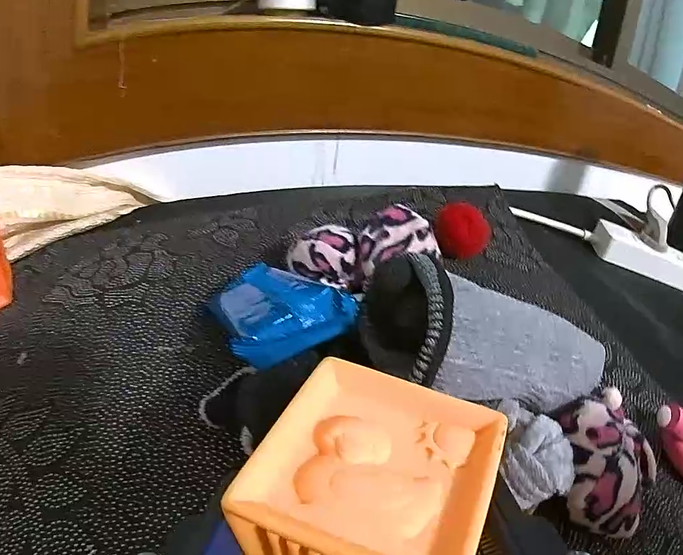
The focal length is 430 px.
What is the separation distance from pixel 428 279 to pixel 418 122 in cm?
31.9

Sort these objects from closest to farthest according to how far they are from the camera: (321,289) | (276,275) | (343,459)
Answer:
(343,459), (321,289), (276,275)

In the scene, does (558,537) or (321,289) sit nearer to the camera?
(558,537)

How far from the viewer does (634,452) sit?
0.482 feet

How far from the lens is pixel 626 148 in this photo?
532mm

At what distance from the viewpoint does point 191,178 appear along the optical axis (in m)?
0.37

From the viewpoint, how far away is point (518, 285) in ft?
1.00

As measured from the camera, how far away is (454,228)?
12.03 inches

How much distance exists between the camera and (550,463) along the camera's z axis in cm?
13.2

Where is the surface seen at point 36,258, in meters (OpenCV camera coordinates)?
(-0.237, -0.027, 0.279)

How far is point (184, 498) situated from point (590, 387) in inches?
6.99

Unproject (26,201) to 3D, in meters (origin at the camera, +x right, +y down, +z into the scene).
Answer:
(-0.256, -0.076, 0.284)

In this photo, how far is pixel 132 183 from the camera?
0.35 meters

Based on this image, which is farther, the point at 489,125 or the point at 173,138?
the point at 489,125

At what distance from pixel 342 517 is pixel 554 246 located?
363mm

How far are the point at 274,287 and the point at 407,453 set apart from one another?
4.44 inches

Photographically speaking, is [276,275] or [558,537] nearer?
[558,537]

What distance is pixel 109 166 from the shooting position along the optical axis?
33.5 centimetres

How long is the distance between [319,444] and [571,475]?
0.10 m

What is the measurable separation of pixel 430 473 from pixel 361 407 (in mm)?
26

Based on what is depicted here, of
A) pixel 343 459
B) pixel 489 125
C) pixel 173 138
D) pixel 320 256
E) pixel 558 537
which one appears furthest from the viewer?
pixel 489 125

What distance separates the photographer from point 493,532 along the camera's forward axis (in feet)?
0.27

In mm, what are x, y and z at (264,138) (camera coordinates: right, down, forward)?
(-70, -128, 377)
